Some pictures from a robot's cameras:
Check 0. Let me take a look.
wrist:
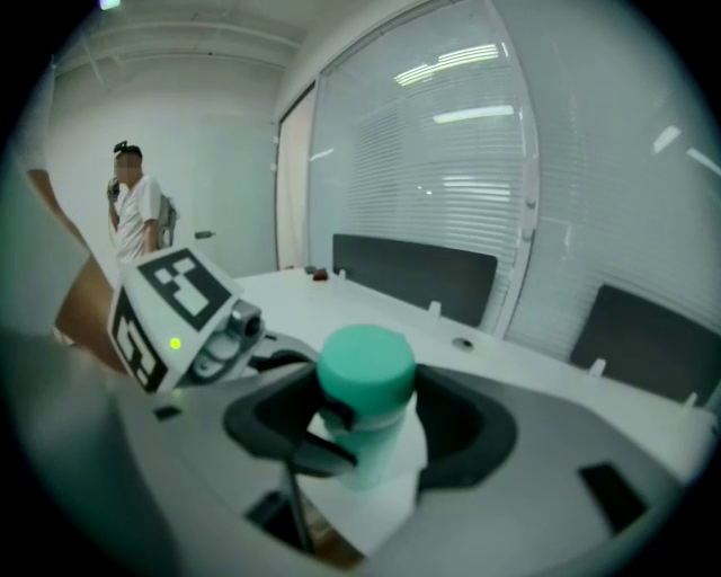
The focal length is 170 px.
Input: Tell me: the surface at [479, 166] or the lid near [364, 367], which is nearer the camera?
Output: Closer: the lid near [364, 367]
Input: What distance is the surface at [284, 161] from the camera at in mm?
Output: The surface at [284, 161] sits about 1613 millimetres away.
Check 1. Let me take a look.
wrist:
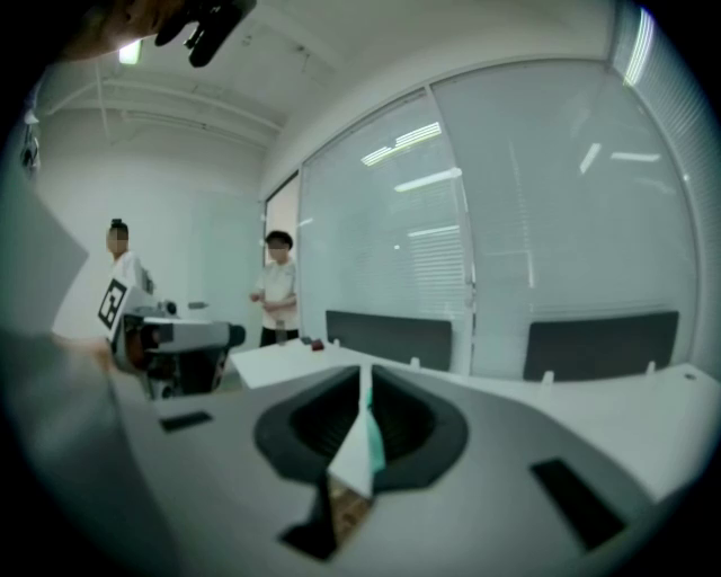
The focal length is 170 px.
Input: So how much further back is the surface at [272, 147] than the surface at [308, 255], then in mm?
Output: By about 735 millimetres.
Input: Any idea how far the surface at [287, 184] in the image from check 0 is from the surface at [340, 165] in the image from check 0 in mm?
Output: Close to 1344 millimetres.
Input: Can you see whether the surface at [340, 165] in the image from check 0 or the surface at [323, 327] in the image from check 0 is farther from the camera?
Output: It would be the surface at [340, 165] in the image from check 0.
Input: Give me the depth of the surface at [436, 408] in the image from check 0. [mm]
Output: Close to 65 millimetres.
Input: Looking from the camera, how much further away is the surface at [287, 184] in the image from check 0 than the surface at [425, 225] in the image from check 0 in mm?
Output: Just about 1202 millimetres.
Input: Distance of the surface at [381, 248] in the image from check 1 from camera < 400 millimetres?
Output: no
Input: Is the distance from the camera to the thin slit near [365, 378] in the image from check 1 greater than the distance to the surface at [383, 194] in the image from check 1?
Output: no
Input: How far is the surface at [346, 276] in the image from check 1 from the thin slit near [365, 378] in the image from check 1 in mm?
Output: Somewhere around 612 millimetres.
